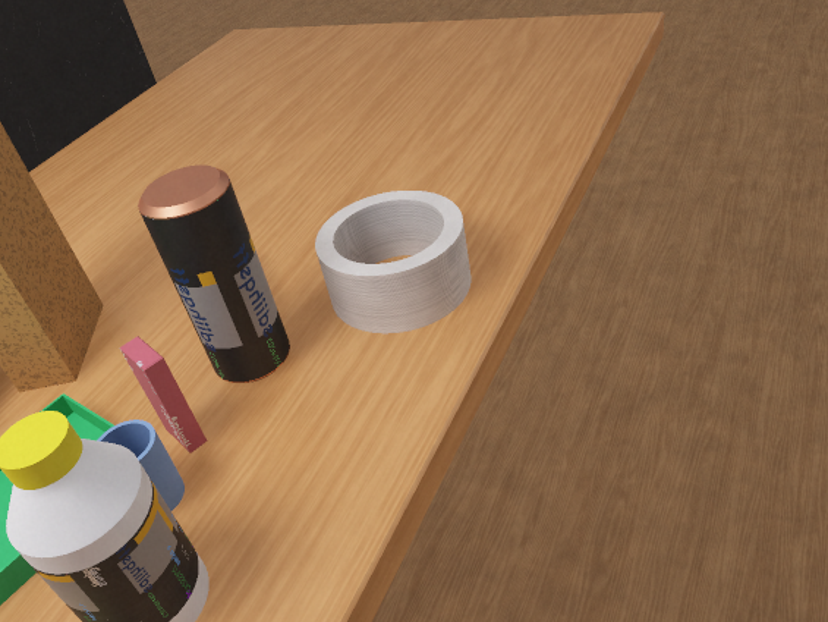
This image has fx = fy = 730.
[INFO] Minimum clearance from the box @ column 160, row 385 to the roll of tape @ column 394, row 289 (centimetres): 12.4 centimeters
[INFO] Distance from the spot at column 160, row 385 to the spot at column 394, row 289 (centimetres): 15.4 centimeters
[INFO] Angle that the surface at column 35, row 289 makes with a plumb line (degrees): 0°
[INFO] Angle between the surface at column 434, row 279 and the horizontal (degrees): 90°
